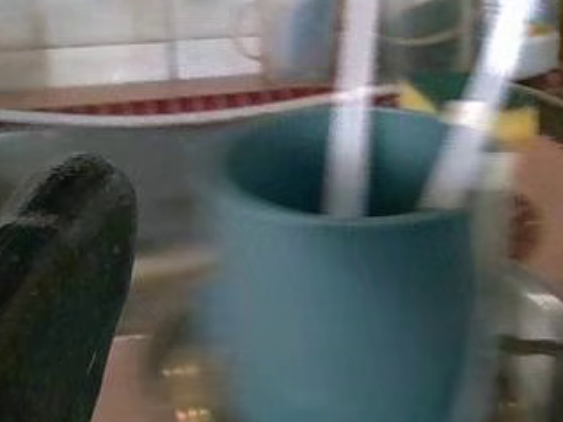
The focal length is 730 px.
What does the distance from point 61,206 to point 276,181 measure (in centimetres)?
13.5

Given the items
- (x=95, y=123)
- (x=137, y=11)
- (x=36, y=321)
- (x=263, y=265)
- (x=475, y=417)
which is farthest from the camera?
(x=137, y=11)

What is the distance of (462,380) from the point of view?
190 millimetres

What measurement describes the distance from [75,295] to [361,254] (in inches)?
3.76

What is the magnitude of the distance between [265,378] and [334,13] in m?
0.462

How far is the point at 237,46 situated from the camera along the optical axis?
2.160 feet

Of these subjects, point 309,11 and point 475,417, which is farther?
point 309,11

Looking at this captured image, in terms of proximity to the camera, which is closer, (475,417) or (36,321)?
(36,321)

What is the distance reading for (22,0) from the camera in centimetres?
61.2

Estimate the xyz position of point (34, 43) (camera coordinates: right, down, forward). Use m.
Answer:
(-0.219, -0.149, 0.629)

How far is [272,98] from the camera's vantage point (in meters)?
0.606

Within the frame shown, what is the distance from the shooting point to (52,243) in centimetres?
7.7

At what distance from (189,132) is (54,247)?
521 millimetres

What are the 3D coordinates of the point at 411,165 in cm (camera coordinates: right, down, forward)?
(4.1, -1.4, 22.3)

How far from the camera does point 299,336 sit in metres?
0.176

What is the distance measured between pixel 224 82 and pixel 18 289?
0.590m

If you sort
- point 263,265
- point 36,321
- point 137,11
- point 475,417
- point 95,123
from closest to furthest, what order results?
point 36,321 → point 263,265 → point 475,417 → point 95,123 → point 137,11

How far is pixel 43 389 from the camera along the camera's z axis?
0.240 feet

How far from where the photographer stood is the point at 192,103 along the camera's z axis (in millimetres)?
604

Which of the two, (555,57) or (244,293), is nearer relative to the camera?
(244,293)

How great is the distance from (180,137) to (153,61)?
0.342 feet

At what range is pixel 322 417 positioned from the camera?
0.183 m

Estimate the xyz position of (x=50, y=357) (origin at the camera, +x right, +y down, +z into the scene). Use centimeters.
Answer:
(-2.3, 1.5, 7.5)
